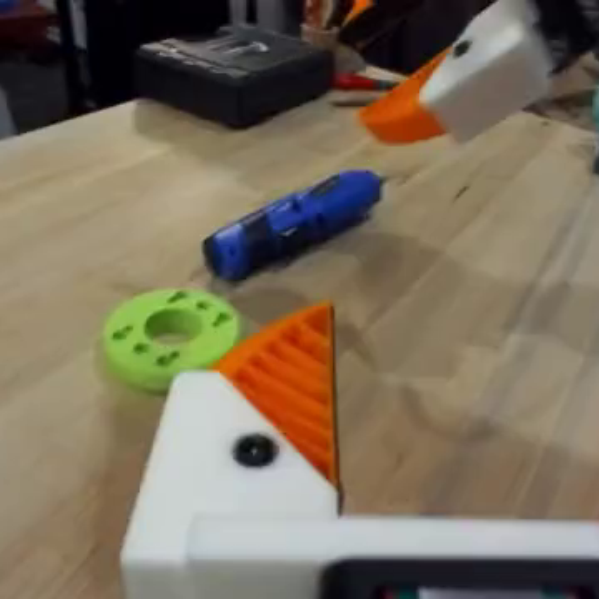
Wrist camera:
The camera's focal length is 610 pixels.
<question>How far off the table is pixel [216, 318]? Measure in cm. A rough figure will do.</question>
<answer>2 cm.</answer>
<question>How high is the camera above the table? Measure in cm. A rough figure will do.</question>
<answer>28 cm.</answer>
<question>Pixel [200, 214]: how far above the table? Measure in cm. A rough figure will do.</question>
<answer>0 cm.</answer>
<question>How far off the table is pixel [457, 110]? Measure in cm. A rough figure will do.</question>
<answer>19 cm.</answer>
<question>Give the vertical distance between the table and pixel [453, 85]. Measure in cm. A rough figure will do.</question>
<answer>20 cm.</answer>
